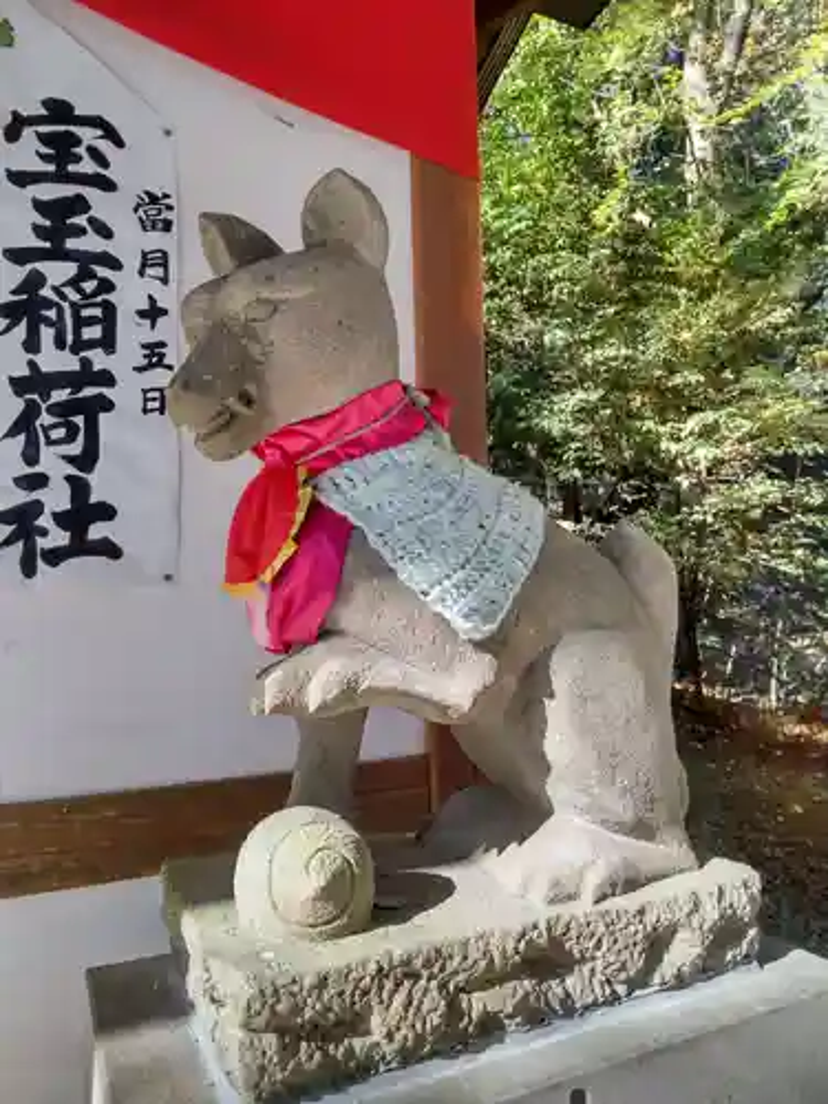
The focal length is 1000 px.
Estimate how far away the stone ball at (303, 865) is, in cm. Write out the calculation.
Edges: (233, 873), (374, 873)
Physical size ≈ 13.7 cm
Size in pixels = 374 − 233 = 141 px
Depth = focal length × physical size / size in pixels = 1000 × 13.7 / 141 = 97.2 cm
